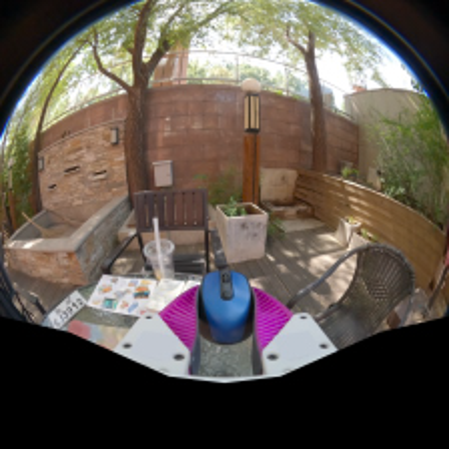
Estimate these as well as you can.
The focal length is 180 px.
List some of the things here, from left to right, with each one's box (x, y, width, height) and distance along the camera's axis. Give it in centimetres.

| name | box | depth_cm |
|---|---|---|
| illustrated paper menu | [88, 275, 68, 42] | 41.3 |
| brown wooden chair | [102, 188, 108, 87] | 109.2 |
| clear plastic cup | [144, 239, 30, 42] | 47.5 |
| illustrated paper menu | [146, 279, 40, 32] | 42.2 |
| gray wall box | [152, 160, 20, 26] | 288.6 |
| white square planter | [216, 202, 53, 61] | 171.0 |
| lamp post | [241, 78, 20, 126] | 195.5 |
| small potted plant | [335, 216, 26, 31] | 197.9 |
| small potted plant | [341, 166, 18, 14] | 262.8 |
| white square planter | [349, 233, 20, 18] | 182.3 |
| small potted plant | [351, 229, 28, 20] | 189.2 |

